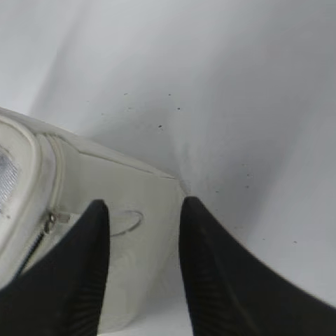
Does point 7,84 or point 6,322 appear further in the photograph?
point 7,84

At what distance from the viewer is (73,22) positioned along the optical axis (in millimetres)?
380

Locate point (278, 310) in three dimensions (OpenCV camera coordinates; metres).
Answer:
(0.019, 0.025, 0.063)

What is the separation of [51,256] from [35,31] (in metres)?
0.412

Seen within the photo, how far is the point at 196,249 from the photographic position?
0.309 ft

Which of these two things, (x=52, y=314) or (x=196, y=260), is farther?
(x=196, y=260)

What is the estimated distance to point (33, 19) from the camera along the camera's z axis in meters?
0.426

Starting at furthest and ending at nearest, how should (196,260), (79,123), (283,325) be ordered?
1. (79,123)
2. (196,260)
3. (283,325)

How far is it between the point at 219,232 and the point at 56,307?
0.157 ft

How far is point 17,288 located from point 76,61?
33.2 cm

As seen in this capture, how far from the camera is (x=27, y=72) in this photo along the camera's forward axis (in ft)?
1.353

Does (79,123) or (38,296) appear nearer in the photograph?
(38,296)

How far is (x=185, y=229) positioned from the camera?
107mm

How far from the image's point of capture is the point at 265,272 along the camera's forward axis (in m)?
0.078

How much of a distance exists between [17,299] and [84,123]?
28.1 centimetres

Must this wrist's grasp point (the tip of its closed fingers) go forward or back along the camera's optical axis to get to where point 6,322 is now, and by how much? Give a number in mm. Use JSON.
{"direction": "back", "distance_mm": 64}

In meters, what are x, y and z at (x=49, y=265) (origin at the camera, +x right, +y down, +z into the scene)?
(-0.027, 0.022, 0.079)

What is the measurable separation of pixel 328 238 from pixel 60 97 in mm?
290

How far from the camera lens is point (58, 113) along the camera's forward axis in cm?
36.1

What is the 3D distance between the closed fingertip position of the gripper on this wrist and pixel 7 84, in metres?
0.391

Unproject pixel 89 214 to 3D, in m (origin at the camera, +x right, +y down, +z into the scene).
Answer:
(-0.024, 0.014, 0.104)

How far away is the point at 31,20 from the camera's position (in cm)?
42.9

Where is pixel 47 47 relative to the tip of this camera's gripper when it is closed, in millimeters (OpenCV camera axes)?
(-134, -164, 276)

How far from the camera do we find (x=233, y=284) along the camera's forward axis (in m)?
0.072

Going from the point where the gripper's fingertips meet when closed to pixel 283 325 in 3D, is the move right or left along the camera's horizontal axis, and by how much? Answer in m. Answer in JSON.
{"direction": "right", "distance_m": 0.027}

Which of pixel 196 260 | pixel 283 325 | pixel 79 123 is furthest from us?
pixel 79 123
